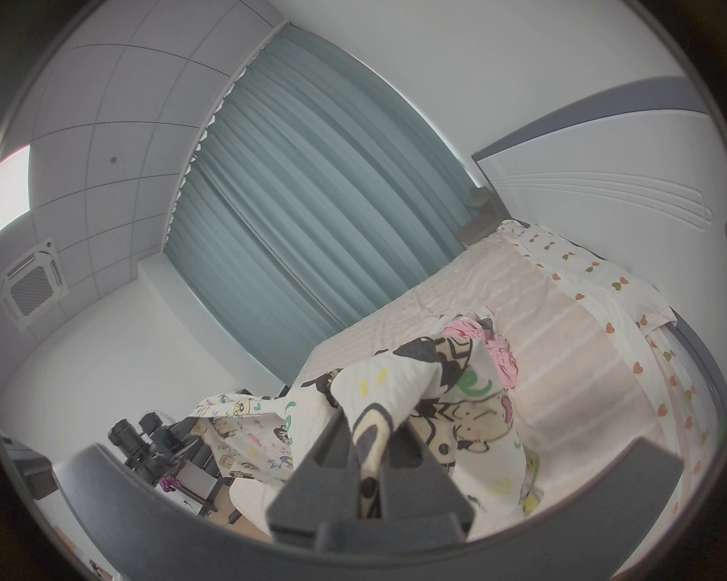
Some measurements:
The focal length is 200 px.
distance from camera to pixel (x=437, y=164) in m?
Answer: 1.2 m
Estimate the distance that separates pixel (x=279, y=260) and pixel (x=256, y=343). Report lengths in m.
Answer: 1.4 m
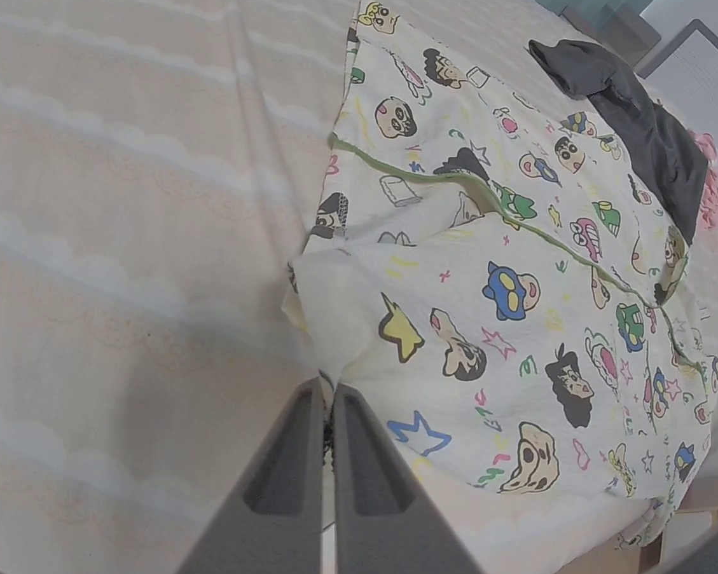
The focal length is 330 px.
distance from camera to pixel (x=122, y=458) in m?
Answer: 0.1 m
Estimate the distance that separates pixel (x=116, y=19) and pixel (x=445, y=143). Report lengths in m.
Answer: 0.3 m
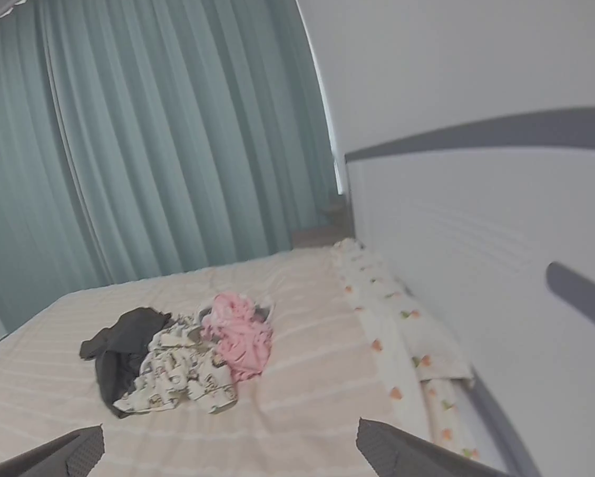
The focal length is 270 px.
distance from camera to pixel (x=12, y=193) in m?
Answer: 1.4 m
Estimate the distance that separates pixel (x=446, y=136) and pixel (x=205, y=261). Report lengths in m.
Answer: 1.6 m
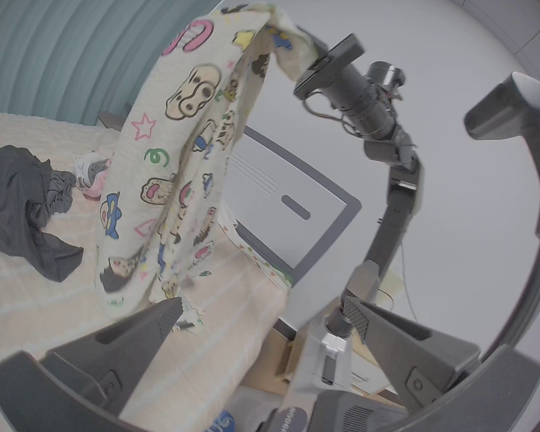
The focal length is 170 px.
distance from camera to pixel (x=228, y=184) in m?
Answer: 0.9 m
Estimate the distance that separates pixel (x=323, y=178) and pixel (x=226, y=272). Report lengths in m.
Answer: 0.6 m
